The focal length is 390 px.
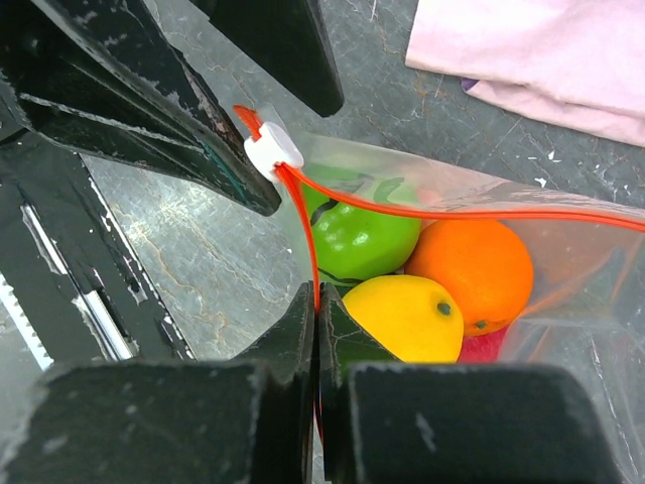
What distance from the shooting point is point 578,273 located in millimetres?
349

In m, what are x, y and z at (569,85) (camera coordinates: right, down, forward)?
(0.205, -0.131, 0.323)

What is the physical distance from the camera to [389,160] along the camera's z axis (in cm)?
34.8

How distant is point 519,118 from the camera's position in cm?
34.7

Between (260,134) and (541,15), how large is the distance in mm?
341

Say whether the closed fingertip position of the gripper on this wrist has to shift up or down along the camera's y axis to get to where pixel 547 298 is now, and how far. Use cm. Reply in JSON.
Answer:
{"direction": "down", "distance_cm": 3.3}

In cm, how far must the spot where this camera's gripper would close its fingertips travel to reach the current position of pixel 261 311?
21.6

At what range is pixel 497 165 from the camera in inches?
13.71

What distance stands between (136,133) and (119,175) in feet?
0.851

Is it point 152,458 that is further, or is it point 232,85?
point 232,85

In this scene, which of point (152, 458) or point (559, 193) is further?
point (559, 193)

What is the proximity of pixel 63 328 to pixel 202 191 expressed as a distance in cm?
17.6

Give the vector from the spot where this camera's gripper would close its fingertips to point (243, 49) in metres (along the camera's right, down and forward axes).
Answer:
(-0.029, -0.093, 0.004)

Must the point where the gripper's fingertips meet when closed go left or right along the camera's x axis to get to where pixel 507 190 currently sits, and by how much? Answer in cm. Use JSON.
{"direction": "right", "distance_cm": 16.4}

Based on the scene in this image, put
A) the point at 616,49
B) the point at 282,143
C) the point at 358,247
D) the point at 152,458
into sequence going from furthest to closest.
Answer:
the point at 616,49, the point at 358,247, the point at 282,143, the point at 152,458

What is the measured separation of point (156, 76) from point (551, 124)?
35.4 centimetres

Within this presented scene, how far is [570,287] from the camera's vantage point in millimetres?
349

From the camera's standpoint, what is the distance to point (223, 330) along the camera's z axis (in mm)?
355

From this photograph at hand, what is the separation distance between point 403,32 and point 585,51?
0.149 m

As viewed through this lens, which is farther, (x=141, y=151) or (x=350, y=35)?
(x=350, y=35)

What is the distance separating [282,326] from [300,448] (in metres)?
0.038

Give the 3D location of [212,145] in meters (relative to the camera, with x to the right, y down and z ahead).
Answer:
(-0.031, -0.028, 0.111)

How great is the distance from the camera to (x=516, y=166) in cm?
34.8

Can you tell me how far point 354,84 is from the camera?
0.349 meters

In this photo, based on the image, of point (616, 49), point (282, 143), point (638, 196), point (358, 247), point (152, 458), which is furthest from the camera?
point (638, 196)

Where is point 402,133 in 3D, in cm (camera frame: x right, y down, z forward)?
(7.1, -9.7, 34.9)

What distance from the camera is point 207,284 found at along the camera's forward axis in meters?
0.355
